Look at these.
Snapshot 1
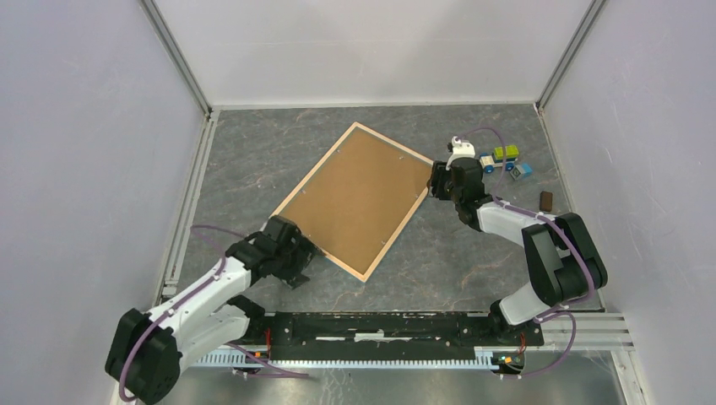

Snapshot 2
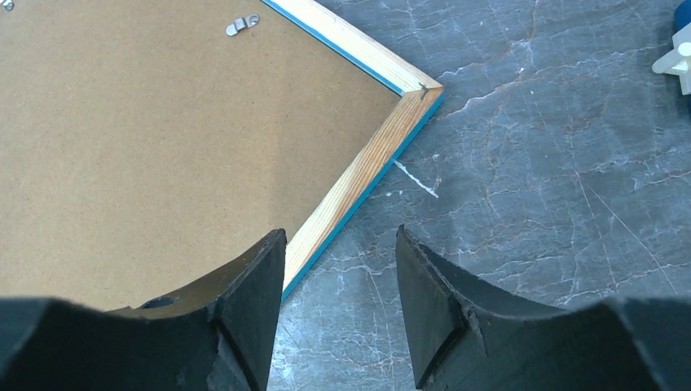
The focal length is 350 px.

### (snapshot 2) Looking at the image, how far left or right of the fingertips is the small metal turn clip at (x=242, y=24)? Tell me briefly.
I'd say 6.6 centimetres left.

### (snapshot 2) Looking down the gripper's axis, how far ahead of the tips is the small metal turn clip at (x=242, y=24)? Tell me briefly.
About 15.4 centimetres along the axis.

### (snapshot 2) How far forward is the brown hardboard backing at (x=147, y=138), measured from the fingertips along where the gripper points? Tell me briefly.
It's 10.1 centimetres.

